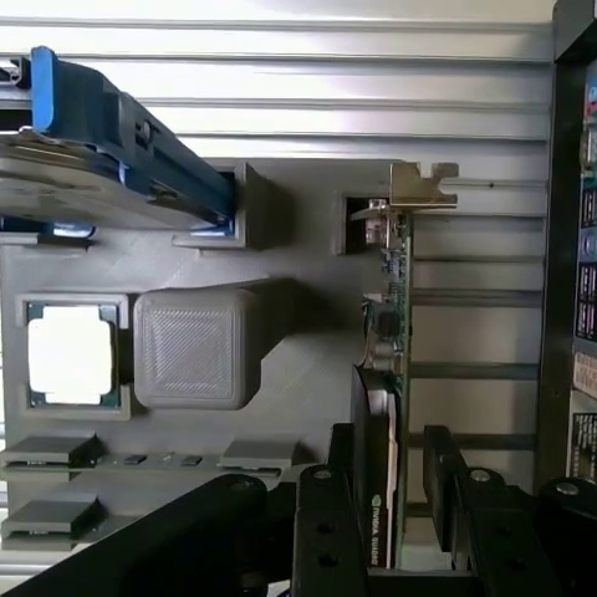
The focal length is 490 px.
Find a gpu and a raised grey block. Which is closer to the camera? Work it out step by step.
Gpu: at (391, 312), depth ≈ 19.0 cm
Raised grey block: at (194, 350), depth ≈ 11.6 cm
Depths: 11.6 < 19.0
Answer: raised grey block
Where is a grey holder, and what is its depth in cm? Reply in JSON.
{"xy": [292, 249], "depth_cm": 25.5}
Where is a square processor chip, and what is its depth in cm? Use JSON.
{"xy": [71, 355], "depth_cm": 24.5}
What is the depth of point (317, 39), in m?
0.252
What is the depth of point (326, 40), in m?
0.252
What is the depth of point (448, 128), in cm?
25.5
